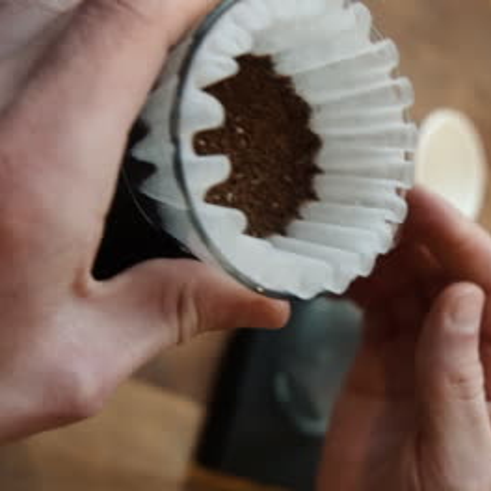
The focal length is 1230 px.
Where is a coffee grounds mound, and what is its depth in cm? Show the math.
Location: (263, 147)
Opposite edges: (250, 54), (272, 235)
Apparent size = √((272 - 250)² + (235 - 54)²) = 182 px
Physical size ≈ 6.4 cm
Depth = focal length × physical size / apparent size = 1230 × 6.4 / 182 = 43.3 cm
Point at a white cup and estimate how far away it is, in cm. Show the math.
Location: (452, 160)
Opposite edges: (437, 110), (473, 218)
Apparent size = √((473 - 437)² + (218 - 110)²) = 114 px
Physical size ≈ 6.2 cm
Depth = focal length × physical size / apparent size = 1230 × 6.2 / 114 = 66.9 cm
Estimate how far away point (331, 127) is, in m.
0.450
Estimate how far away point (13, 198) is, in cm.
37.9
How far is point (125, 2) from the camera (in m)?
0.388
